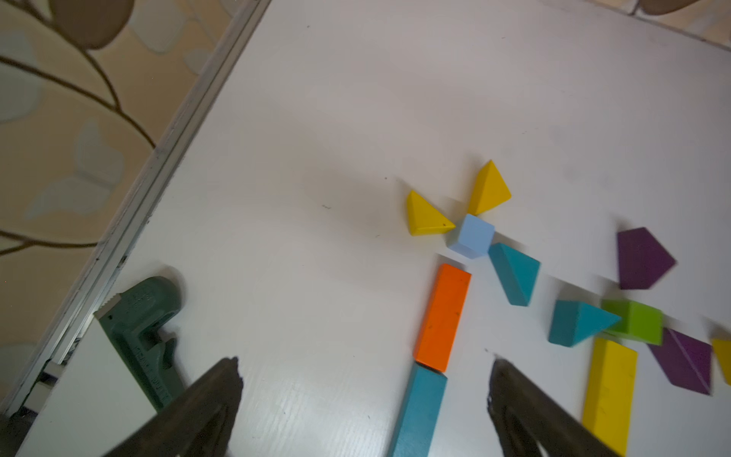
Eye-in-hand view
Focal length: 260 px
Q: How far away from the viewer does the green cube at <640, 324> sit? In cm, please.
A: 22.8
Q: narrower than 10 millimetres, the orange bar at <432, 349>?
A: nope
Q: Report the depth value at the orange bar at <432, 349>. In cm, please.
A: 23.2
